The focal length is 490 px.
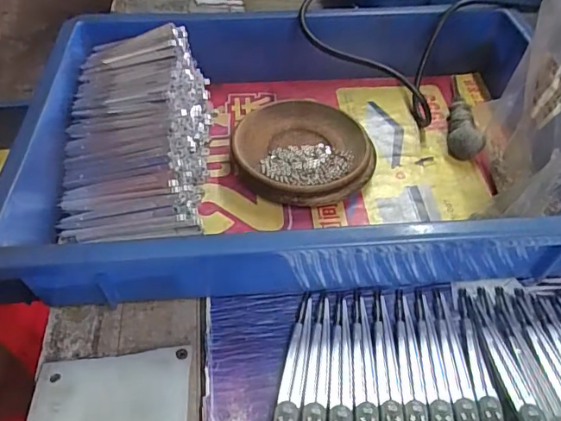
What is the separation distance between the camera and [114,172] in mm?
365

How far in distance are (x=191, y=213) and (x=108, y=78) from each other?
0.149 m

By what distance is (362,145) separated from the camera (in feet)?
1.356

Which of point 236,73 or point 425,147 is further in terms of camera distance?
point 236,73

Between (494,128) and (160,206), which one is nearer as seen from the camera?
(160,206)

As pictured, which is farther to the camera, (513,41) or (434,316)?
(513,41)

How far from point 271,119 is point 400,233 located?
0.633 feet

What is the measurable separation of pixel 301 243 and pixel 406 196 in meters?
0.157

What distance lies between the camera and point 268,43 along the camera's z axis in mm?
485

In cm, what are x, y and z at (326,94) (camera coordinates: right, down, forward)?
(4.7, -11.8, 49.7)

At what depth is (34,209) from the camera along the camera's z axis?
0.357 m

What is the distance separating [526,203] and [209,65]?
33.2 cm

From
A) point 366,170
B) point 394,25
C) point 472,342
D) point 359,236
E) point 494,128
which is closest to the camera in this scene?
point 359,236

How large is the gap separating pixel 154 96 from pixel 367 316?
0.757 feet

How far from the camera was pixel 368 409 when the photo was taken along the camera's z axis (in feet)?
0.955

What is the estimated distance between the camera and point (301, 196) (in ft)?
1.246

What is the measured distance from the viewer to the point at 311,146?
0.423m

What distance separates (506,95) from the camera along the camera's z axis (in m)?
0.425

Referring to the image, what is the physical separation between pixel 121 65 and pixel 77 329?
22.1cm

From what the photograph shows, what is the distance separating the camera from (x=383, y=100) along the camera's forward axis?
1.615ft

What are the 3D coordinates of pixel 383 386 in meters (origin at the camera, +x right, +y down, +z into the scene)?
(0.064, 0.109, 0.302)

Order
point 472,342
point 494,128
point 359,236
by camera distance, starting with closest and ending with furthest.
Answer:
point 359,236
point 472,342
point 494,128

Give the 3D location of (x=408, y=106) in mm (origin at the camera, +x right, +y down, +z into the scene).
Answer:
(127, -103, 484)
